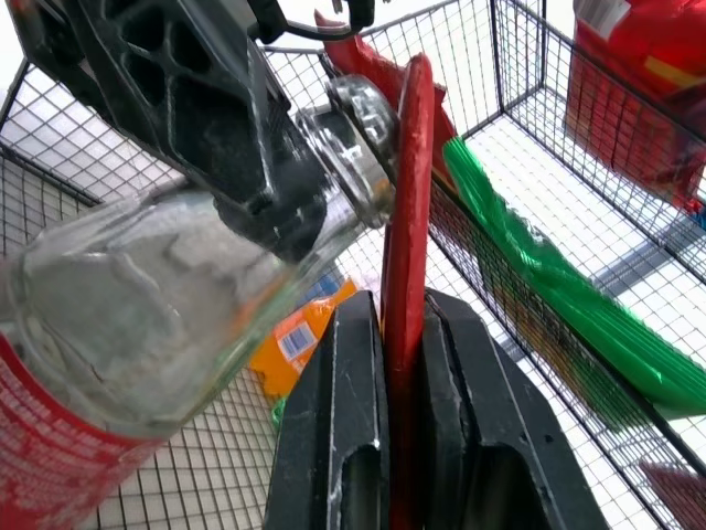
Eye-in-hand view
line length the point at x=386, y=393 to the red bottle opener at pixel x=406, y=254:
0.022 m
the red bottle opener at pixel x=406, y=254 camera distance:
0.069 m
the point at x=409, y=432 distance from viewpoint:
0.067 m
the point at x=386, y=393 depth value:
0.069 m
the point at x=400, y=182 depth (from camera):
0.073 m
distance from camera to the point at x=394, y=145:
0.086 m
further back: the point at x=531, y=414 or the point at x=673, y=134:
the point at x=673, y=134
